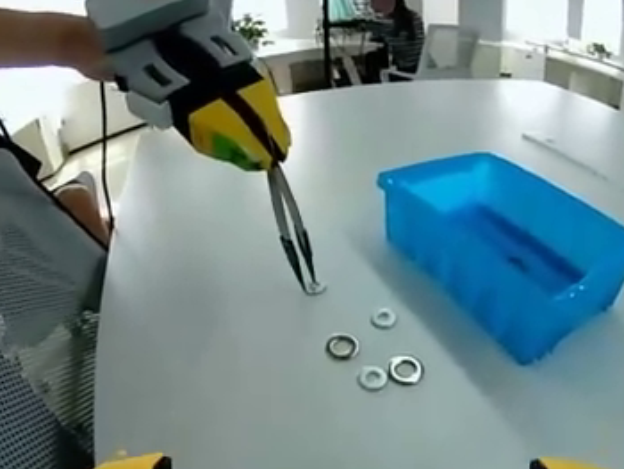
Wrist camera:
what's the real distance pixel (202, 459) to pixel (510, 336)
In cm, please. 17.3 centimeters
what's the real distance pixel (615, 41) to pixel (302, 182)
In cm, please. 635.3 centimeters
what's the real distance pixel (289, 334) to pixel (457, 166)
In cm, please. 19.3 centimeters
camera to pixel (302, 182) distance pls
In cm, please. 39.6 centimeters
